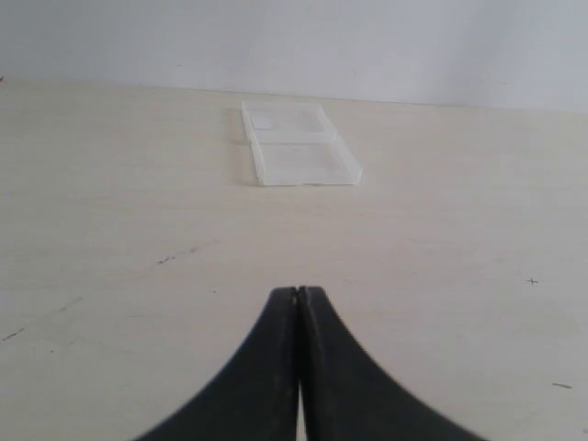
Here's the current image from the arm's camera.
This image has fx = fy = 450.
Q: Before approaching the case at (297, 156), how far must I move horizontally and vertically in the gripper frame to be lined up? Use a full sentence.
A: The in-plane displacement from the gripper axis to the case at (297, 156) amounts to 0.4 cm right and 6.5 cm down.
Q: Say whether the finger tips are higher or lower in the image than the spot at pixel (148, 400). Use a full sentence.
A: In the image, the finger tips appear higher than the spot at pixel (148, 400).
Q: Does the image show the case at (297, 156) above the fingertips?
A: Yes.
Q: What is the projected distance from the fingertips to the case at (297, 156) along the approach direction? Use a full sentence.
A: To be level with the case at (297, 156), the gripper must still advance 41.0 cm.
